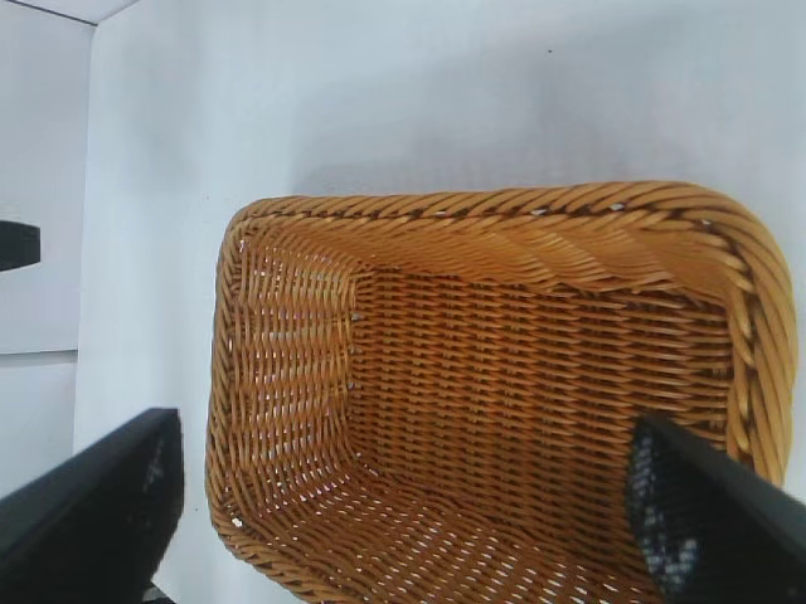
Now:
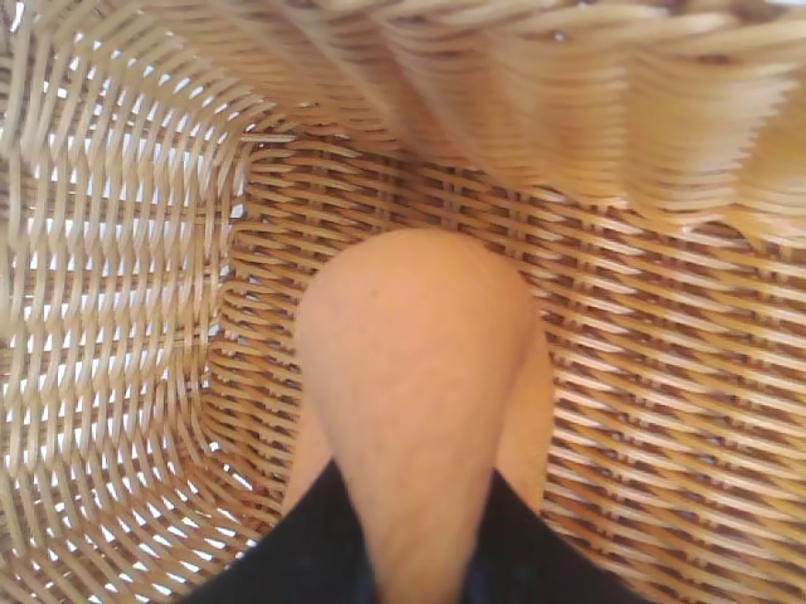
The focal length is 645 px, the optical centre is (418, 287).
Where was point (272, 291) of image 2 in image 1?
[374, 357]
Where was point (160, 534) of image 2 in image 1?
[329, 499]
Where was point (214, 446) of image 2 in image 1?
[358, 454]
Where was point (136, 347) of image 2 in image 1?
[310, 397]
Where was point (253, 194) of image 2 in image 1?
[359, 305]
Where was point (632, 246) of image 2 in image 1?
[532, 303]
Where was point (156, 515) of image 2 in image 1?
[327, 490]
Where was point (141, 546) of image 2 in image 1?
[319, 504]
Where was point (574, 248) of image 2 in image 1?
[507, 309]
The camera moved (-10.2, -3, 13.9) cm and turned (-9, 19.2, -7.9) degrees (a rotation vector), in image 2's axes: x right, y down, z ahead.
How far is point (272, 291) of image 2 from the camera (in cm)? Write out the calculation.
Same point in image 1: (374, 357)
Lens distortion: small
Corrected for the turn = (374, 357) rotated by (9, -19.2, 7.9) degrees = (141, 233)
Disparity in x = 141 - 272 = -131 px
Pixels from centre = 141 - 418 = -277 px
Depth = (focal length × move right - pixels from centre × move ahead) / disparity = (645 × (-10.2) - (-277) × 13.9) / (-131) = (-6579 - (-3850.3)) / (-131) = -2728.7 / (-131) = 20.8 cm
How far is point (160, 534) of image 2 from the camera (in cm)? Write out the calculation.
Same point in image 1: (329, 499)
Lens distortion: small
Corrected for the turn = (329, 499) rotated by (9, -19.2, 7.9) degrees = (72, 378)
Disparity in y = 378 - 534 = -156 px
Pixels from centre = 378 - 287 = 91 px
Depth = (focal length × move down - pixels from centre × move ahead) / disparity = (645 × (-3) - 91 × 13.9) / (-156) = (-1935 - 1264.9) / (-156) = -3199.9 / (-156) = 20.5 cm
